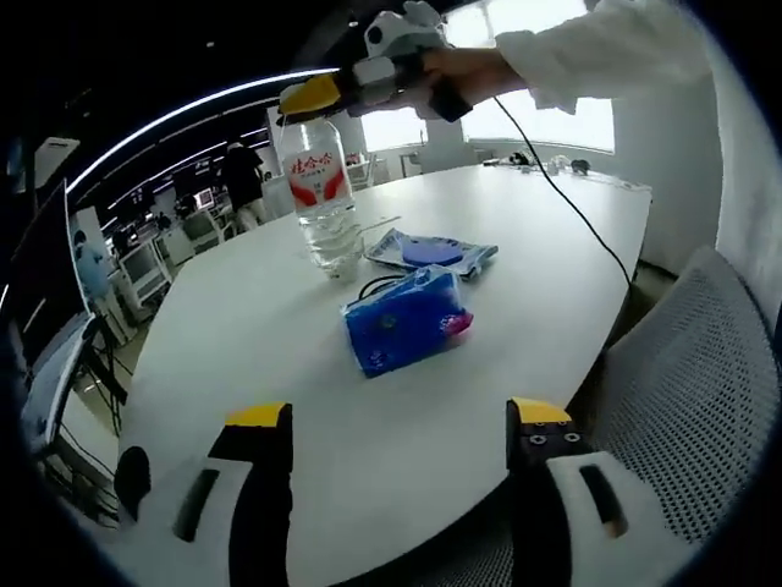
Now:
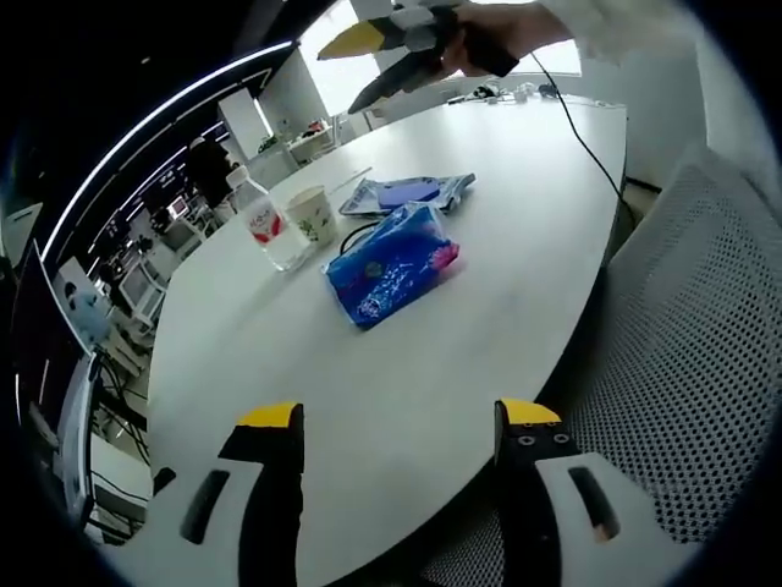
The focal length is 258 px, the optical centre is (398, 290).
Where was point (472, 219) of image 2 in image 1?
[489, 291]
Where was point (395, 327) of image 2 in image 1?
[399, 380]
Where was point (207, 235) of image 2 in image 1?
[225, 236]
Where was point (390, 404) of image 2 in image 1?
[382, 450]
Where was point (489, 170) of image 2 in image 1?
[511, 243]
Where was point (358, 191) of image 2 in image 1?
[385, 239]
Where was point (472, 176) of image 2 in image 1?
[495, 248]
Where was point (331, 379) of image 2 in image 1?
[329, 415]
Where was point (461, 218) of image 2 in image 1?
[479, 288]
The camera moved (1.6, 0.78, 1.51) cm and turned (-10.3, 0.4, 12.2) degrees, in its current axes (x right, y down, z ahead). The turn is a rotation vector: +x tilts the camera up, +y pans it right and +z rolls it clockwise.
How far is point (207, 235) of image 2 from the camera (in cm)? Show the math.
Match in image 1: (225, 236)
Lens distortion: too large to triangulate
Depth ≈ 228.4 cm
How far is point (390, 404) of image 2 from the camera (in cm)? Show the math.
Match in image 1: (382, 450)
Lens distortion: too large to triangulate
Depth ≈ 18.4 cm
